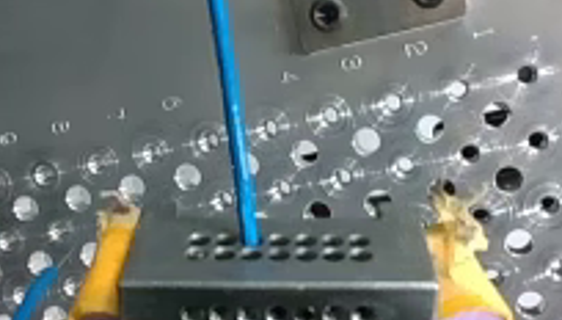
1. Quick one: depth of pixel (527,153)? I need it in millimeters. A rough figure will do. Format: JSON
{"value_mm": 273}
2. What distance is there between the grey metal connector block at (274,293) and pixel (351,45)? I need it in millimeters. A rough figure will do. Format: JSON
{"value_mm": 188}
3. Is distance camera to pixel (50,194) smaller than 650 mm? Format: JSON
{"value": true}
